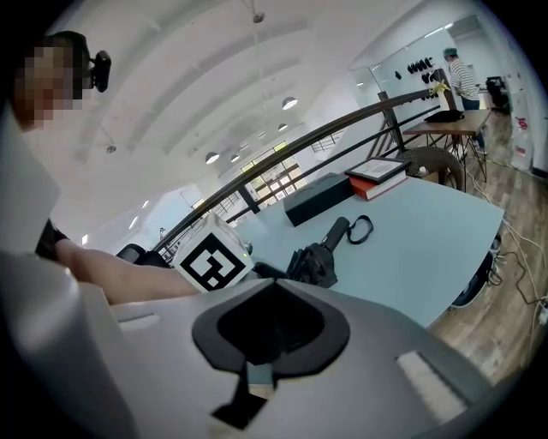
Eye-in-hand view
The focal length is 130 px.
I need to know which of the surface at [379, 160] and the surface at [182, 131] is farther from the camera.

surface at [182, 131]

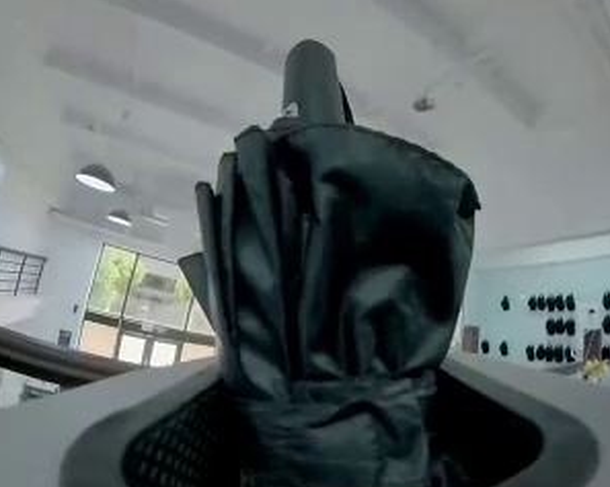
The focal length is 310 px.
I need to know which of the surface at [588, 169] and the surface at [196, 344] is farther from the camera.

surface at [196, 344]

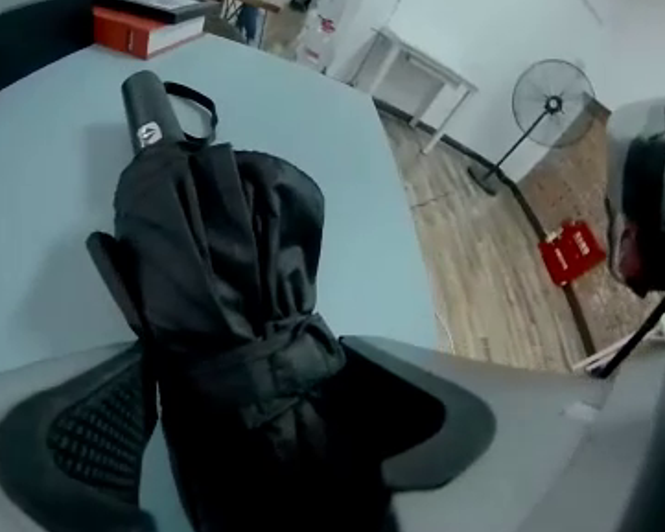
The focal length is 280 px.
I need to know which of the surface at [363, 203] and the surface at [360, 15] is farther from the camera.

surface at [360, 15]

